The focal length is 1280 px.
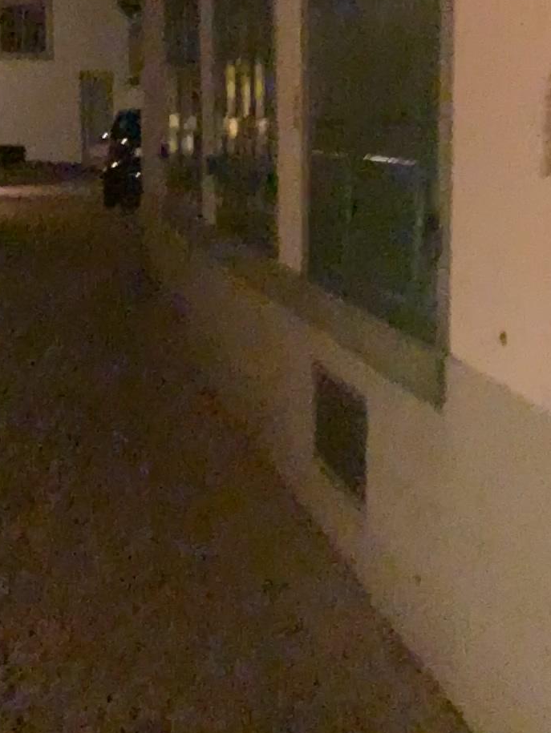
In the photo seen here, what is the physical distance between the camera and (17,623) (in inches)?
148

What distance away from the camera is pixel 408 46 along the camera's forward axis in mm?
3468

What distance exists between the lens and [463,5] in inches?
119

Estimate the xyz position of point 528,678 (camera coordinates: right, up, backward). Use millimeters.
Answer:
(550, -672, -2828)

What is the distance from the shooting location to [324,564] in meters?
4.15

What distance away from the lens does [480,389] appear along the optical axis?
9.96 ft

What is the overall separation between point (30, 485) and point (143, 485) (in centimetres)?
42

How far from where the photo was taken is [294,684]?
11.0 ft

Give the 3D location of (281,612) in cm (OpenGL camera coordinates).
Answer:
(2, -71, -378)

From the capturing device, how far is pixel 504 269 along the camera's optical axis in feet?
9.38

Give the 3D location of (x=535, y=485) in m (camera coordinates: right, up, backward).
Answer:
(0.55, -0.25, -2.72)

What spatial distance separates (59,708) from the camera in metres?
3.27

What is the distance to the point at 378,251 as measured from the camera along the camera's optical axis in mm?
3864
